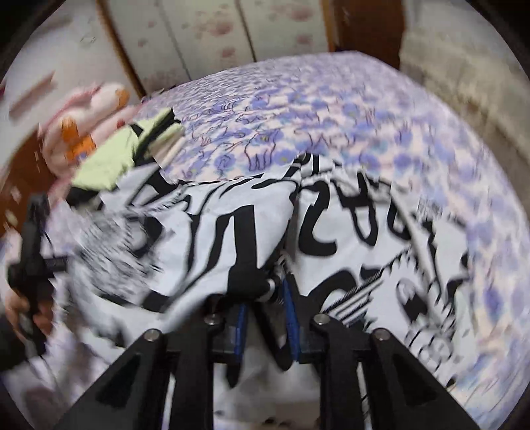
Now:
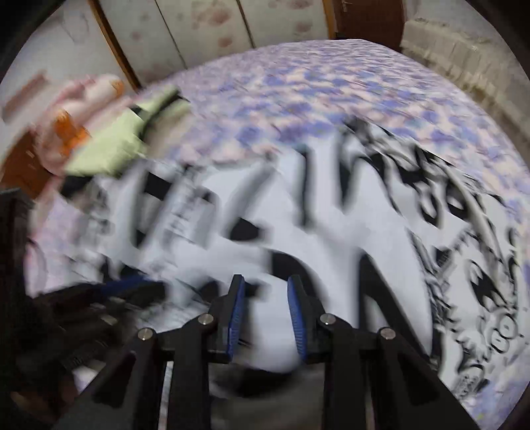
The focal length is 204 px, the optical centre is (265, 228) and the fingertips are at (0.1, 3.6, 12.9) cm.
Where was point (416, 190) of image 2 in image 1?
[353, 214]
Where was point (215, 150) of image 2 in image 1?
[195, 173]
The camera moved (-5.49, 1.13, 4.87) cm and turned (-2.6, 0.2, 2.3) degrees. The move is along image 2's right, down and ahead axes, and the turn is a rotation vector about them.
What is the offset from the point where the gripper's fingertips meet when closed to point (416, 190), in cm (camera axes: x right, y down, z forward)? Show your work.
Match in image 1: (353, 214)
Lens distortion: too large to triangulate
Depth by eye ≈ 16.4 cm
Right of the camera ≈ 15.4 cm
Down from the camera ≈ -3.9 cm
From the fingertips = (right, down, depth) - fingertips = (15.4, -3.9, 16.4) - (0.1, 3.6, 12.9) = (15.3, -7.5, 3.5) cm
Would the fingertips close on that exact spot? no
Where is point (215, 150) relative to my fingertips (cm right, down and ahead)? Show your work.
Match in image 1: (195, 173)
Lens distortion: too large to triangulate
Depth by eye ≈ 29.2 cm
Right of the camera ≈ -7.8 cm
Down from the camera ≈ -12.1 cm
From the fingertips = (right, down, depth) - fingertips = (-7.8, -12.1, 29.2) - (0.1, 3.6, 12.9) = (-7.9, -15.7, 16.3) cm
Would the fingertips close on that exact spot? no
